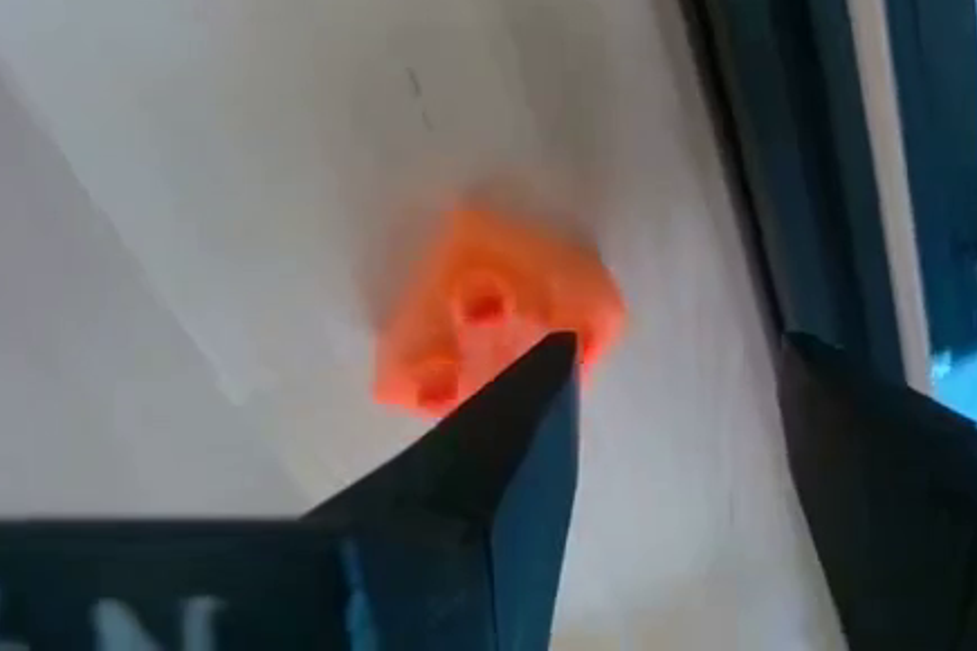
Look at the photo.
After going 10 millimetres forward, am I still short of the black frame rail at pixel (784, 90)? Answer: Yes.
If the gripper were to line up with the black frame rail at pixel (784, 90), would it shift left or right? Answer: right
